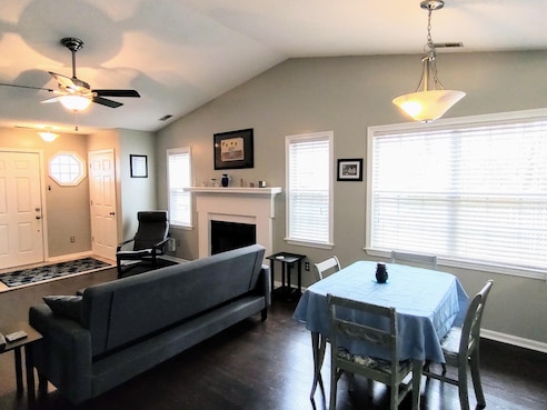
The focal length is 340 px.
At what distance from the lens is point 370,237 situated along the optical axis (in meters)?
4.05

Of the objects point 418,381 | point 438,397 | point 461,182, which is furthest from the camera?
point 461,182

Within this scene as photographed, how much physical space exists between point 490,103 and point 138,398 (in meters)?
3.86

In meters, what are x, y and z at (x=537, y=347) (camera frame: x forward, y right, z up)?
(3.17, 2.37, -1.28)

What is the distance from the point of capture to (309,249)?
179 inches

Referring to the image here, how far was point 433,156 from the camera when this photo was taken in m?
3.61

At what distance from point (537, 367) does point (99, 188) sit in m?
6.93

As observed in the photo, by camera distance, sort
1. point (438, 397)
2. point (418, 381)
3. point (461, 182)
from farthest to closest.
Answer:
point (461, 182)
point (438, 397)
point (418, 381)

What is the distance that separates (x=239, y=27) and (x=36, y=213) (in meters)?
5.28

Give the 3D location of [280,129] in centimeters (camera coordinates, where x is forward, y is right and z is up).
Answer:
(470, 9, 105)

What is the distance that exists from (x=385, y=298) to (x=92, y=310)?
1916 mm

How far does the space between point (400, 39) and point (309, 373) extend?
305 centimetres

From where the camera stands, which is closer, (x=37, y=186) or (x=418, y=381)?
(x=418, y=381)

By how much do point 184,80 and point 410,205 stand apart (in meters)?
3.37

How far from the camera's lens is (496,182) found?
329 centimetres

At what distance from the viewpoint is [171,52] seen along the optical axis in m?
3.84

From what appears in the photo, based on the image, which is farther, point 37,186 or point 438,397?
point 37,186

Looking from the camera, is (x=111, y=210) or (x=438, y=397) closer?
(x=438, y=397)

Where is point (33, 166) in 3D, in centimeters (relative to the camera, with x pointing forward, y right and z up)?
(604, -445, 72)

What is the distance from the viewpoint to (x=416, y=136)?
12.1ft

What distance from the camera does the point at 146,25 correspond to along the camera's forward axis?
10.5 feet

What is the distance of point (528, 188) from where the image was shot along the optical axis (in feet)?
10.3

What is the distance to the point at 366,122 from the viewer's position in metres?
3.95
